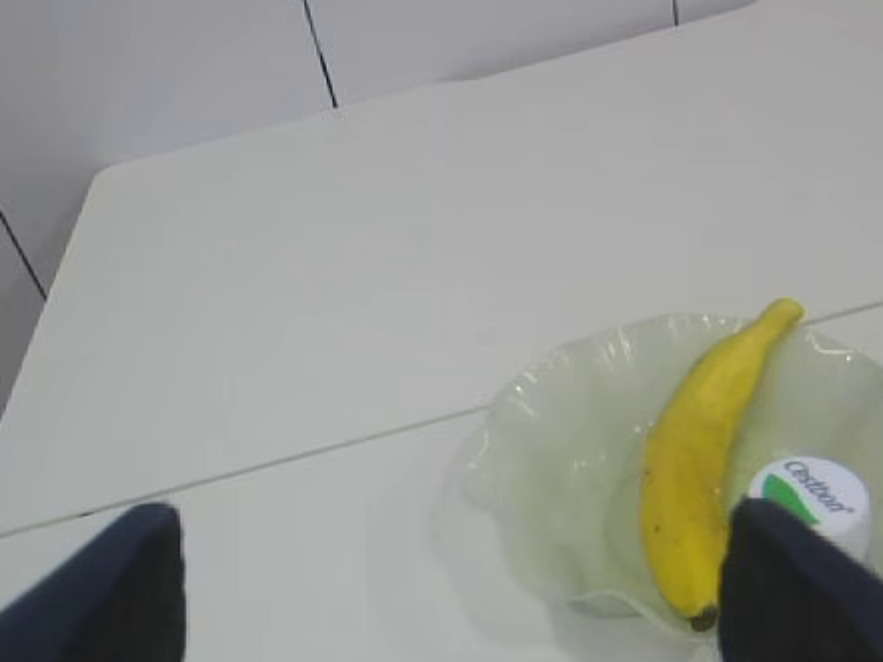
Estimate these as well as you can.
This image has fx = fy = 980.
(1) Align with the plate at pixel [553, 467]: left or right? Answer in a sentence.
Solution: In the photo, the plate at pixel [553, 467] is found to the right of the gripper.
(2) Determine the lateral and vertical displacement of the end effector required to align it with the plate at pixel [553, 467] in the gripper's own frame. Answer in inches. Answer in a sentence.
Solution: In the tool frame, pointing the fingers straight at the plate at pixel [553, 467] calls for a shift of 2 in right and 8 in down.
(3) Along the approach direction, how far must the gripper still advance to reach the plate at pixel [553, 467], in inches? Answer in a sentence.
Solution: The remaining forward travel before the fingers are even with the plate at pixel [553, 467] is 14 in.
